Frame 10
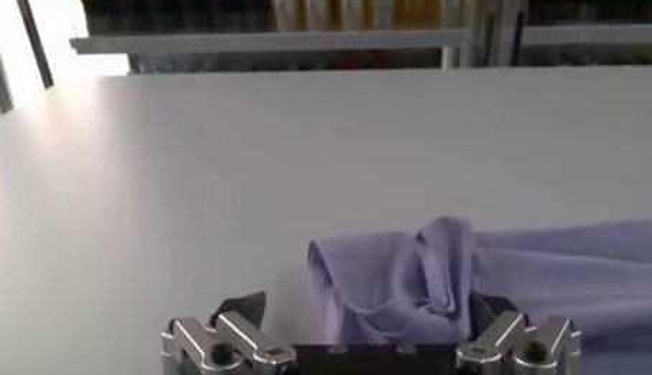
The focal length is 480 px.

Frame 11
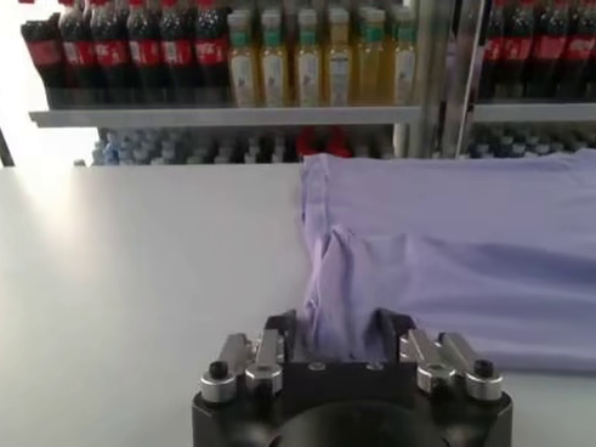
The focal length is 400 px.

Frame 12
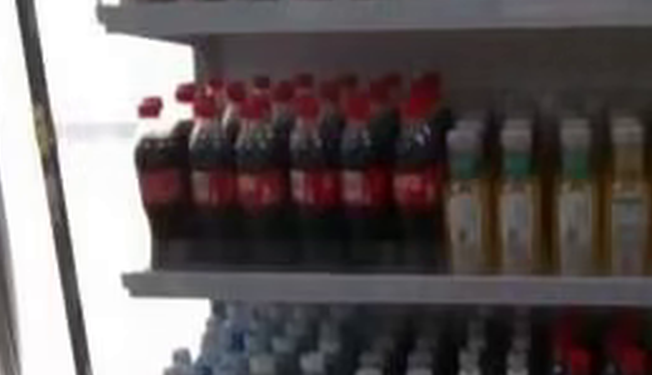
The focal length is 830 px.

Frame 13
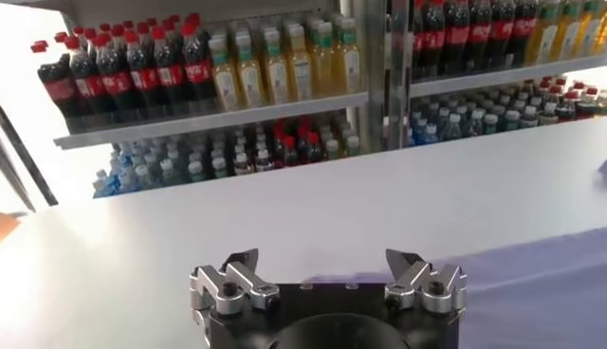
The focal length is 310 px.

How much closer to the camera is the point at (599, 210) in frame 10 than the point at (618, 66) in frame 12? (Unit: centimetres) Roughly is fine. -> 103
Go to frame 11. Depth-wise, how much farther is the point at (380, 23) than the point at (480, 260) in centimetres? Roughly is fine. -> 58
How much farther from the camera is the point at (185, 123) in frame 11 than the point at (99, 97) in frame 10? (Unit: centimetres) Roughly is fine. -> 42
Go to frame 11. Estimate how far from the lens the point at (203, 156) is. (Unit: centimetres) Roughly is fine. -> 110
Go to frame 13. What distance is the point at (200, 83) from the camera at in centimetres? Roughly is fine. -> 86
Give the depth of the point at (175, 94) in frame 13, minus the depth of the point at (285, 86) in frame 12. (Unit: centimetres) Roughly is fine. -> -46
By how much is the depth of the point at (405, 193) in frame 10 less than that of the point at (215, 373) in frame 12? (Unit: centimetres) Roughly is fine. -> 98
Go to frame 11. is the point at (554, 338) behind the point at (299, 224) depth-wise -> No
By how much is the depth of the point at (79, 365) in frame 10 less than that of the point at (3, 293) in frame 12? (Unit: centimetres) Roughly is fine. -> 187
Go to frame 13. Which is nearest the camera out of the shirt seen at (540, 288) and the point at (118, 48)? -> shirt seen at (540, 288)
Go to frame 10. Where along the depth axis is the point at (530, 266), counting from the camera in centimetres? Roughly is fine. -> 27
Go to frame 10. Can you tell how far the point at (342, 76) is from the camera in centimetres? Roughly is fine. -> 54
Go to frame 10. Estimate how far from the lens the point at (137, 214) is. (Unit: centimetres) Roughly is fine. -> 32
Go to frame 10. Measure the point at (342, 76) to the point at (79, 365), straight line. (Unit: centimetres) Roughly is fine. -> 41
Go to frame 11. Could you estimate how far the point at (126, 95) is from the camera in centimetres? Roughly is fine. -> 92
